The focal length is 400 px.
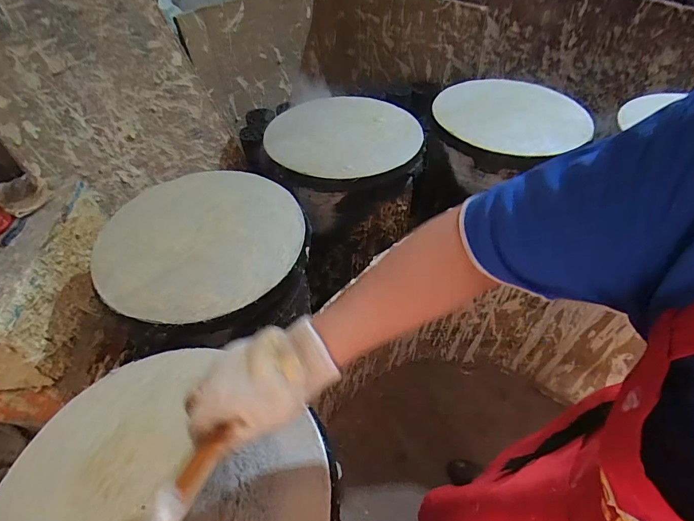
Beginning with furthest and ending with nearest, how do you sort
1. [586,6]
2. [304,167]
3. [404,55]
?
[404,55] > [586,6] > [304,167]

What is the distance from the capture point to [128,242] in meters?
0.71

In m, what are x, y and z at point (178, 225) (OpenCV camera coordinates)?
(-0.317, -0.066, 0.736)

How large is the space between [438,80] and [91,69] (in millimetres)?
1267

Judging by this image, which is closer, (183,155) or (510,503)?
(510,503)

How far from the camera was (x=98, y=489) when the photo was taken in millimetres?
464

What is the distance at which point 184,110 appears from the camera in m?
1.37

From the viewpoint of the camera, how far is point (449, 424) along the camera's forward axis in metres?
1.36

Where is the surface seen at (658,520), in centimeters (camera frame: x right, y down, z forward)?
(18.3, 15.3, 24.5)

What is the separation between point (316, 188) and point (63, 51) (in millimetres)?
972

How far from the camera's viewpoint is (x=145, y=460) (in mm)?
487

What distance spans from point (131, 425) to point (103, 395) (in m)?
0.06

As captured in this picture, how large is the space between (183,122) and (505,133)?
1.05 meters

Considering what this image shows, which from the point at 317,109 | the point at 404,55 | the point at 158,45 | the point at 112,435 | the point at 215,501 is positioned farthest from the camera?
the point at 404,55

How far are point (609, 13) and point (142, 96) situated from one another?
5.193ft

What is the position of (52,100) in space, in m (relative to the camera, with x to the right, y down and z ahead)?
(-0.897, -0.489, 1.176)

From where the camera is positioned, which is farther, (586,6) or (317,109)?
(586,6)

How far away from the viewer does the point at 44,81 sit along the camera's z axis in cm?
116.1

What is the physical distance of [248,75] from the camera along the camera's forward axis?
164.7 centimetres

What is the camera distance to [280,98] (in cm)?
182.4

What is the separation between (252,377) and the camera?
33.5cm

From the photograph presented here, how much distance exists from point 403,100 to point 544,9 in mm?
613
